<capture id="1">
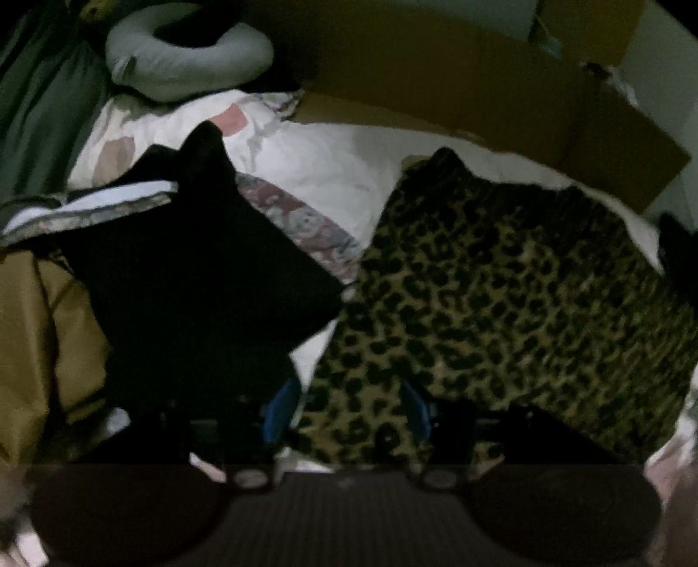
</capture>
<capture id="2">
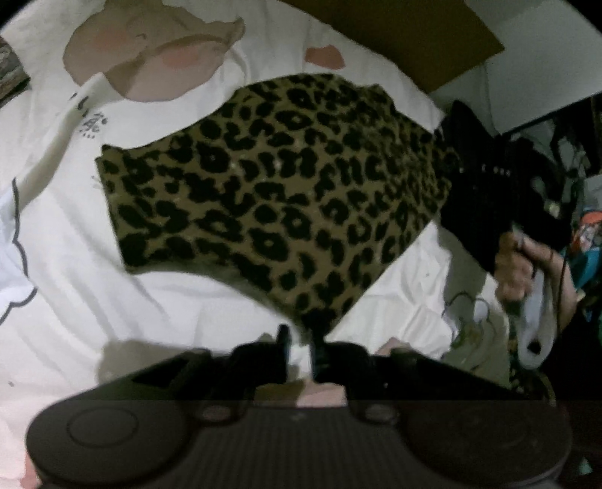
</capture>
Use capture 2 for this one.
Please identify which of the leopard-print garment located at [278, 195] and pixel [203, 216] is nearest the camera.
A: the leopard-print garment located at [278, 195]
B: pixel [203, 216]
B
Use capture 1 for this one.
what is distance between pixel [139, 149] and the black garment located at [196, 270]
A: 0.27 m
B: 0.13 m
A
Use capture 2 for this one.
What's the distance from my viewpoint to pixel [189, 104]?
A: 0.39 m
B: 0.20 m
B
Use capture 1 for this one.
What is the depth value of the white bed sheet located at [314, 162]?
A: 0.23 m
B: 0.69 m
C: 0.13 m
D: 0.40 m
D
